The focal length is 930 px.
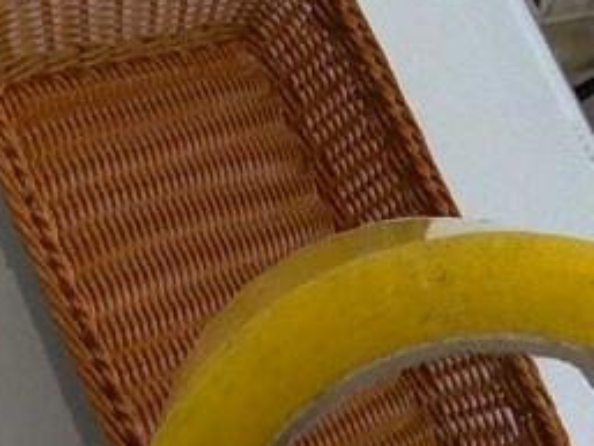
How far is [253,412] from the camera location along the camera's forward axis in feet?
0.383

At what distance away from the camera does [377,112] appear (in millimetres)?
490

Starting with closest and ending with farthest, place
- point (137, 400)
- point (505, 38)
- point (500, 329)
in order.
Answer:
point (500, 329), point (137, 400), point (505, 38)

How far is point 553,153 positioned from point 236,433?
0.599 meters

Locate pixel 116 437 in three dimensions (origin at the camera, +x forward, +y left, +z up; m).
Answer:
(0.330, 0.066, -0.079)

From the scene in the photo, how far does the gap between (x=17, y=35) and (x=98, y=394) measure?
0.176 metres

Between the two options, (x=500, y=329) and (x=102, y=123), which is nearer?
(x=500, y=329)

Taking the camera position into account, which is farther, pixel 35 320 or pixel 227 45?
pixel 227 45

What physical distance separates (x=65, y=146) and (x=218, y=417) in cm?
33.0

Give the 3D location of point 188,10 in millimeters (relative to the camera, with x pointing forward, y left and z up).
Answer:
(479, 56, 108)

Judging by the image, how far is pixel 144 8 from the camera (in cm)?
45.5

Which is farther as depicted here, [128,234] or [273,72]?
[273,72]

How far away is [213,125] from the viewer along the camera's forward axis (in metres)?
0.481

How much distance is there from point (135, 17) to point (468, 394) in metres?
0.252

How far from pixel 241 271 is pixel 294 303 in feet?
1.102

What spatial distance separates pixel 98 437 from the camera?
15.61 inches

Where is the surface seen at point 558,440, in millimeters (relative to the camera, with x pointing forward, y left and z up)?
(454, -125, -105)

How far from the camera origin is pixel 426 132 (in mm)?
610

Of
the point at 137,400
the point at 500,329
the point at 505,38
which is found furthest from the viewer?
the point at 505,38

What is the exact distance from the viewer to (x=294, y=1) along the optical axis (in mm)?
508

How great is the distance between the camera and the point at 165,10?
0.467 meters

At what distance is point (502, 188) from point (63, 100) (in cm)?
31.5

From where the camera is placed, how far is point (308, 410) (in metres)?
0.118
